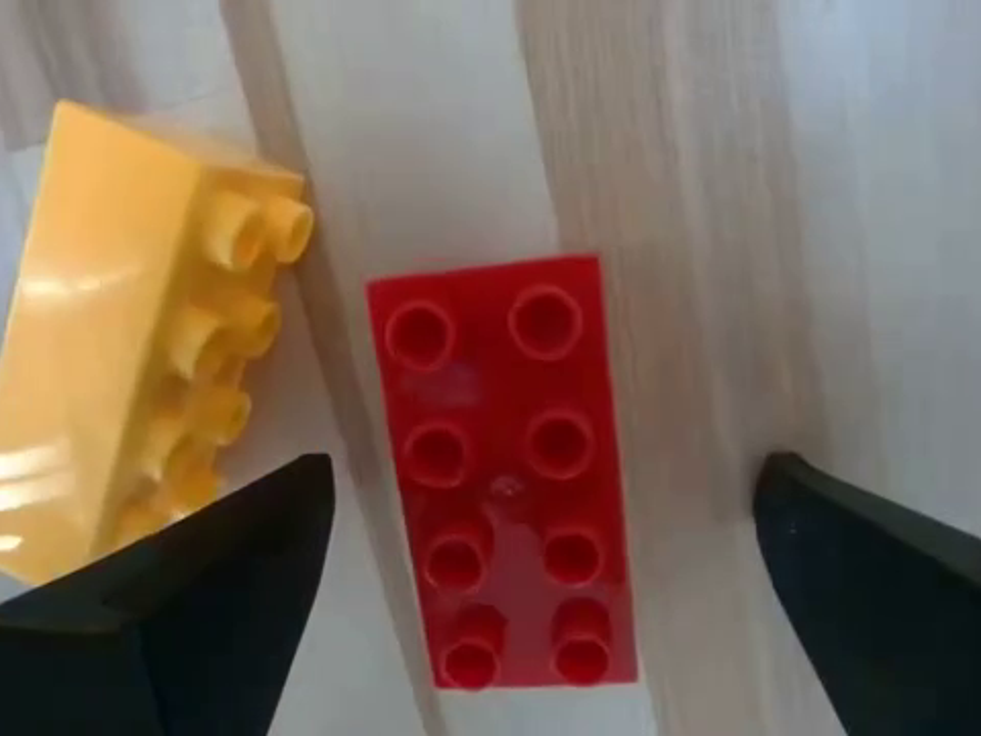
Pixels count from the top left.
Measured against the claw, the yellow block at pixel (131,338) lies left.
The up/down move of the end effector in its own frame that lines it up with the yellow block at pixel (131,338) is 1.3 inches up.
